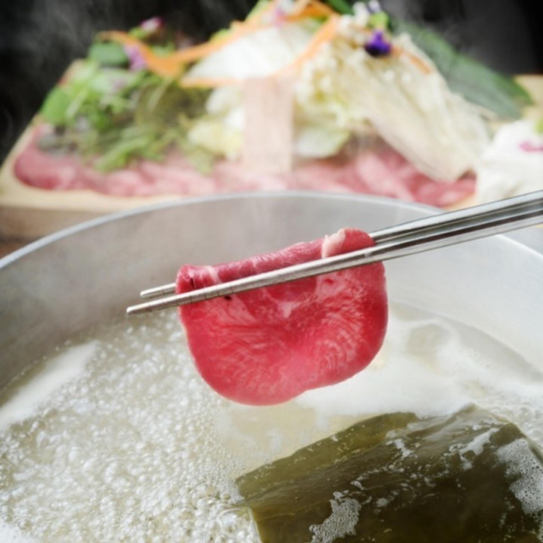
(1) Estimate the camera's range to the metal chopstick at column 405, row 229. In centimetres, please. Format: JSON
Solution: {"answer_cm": 34.4}
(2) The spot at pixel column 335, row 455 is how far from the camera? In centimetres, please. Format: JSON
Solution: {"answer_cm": 36.9}
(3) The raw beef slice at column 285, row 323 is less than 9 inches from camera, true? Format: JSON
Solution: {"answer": false}
